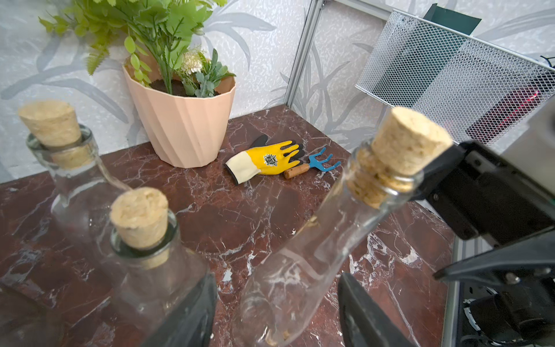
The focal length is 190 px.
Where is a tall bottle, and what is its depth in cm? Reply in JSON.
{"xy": [62, 146], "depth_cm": 12.0}
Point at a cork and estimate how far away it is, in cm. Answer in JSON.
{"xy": [49, 117], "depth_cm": 10.9}
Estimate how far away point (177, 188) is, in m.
0.421
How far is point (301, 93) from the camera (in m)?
0.838
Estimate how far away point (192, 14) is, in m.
0.305
